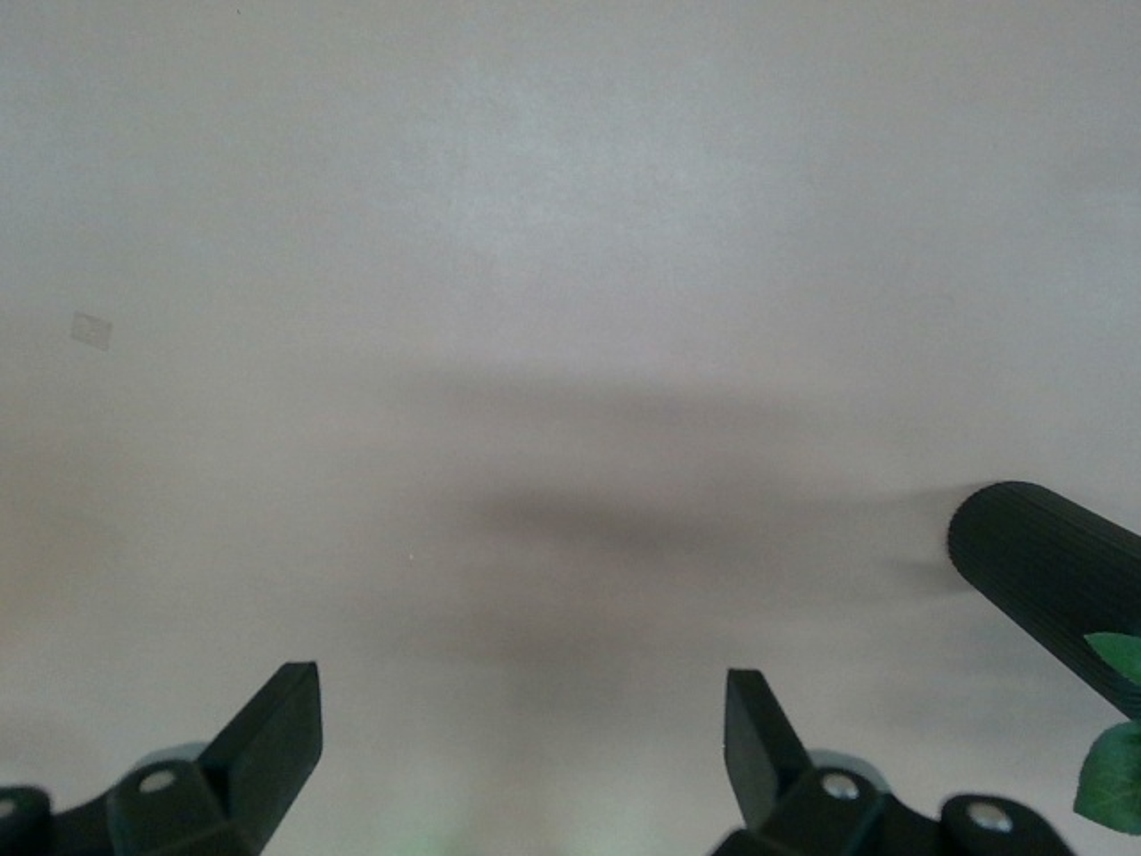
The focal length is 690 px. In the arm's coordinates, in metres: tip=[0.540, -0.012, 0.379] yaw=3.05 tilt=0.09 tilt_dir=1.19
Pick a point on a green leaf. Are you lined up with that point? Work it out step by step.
Green leaf: at (1109, 773)
Going straight down, the gripper lands at: (568, 408)
Gap right in the picture ~ 0.256 m
Gap up in the picture ~ -0.131 m
Picture right, in the arm's axes = (cos(yaw), sin(yaw)) = (cos(3.05), sin(3.05)) = (-0.996, 0.091)
Picture up, in the arm's axes = (-sin(yaw), cos(yaw)) = (-0.091, -0.996)
Move = gap right * picture right + gap up * picture up = 0.256 * (-0.996, 0.091) + (-0.131) * (-0.091, -0.996) = (-0.243, 0.154) m
Goal = tip + move = (0.540, -0.012) + (-0.243, 0.154) = (0.297, 0.142) m
Distance to move = sqrt((-0.243)**2 + 0.154**2) = 0.288 m
Lined up (within 0.02 m)? 0.288 >= 0.02, so no
